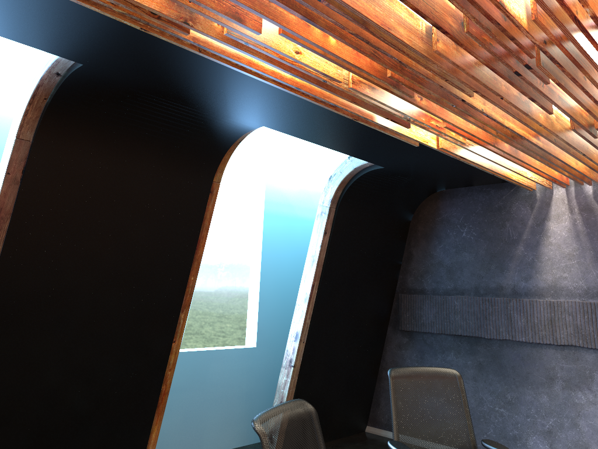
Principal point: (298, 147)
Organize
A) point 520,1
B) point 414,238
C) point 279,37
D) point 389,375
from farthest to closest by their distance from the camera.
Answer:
point 414,238
point 389,375
point 279,37
point 520,1

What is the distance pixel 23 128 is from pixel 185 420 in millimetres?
3578

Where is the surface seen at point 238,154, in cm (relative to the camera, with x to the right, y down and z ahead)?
(-76, 8, 647)

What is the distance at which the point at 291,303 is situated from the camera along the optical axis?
22.1 feet

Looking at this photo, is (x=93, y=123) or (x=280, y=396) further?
(x=280, y=396)

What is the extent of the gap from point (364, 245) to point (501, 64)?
3802mm

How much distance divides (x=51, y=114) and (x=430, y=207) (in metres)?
4.80

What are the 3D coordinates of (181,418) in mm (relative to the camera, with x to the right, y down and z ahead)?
(-1218, 2814, 5329)

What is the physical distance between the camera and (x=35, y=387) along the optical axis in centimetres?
371

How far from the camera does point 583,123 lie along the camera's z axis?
3587 mm

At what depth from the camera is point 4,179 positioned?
346 centimetres

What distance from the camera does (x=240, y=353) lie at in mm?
6004

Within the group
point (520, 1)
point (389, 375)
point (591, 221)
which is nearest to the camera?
point (520, 1)

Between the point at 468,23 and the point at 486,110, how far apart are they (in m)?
1.23

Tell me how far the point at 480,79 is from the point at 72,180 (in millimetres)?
2885

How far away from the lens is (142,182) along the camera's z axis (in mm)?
4131

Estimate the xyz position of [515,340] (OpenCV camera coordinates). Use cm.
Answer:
(239, 212, 563)

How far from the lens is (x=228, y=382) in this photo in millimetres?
5817

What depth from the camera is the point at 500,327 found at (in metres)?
5.77

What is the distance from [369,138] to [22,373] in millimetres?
3197

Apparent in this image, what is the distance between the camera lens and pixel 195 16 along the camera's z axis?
97.4 inches

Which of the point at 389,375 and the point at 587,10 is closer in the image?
the point at 587,10

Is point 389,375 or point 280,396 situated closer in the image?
point 389,375
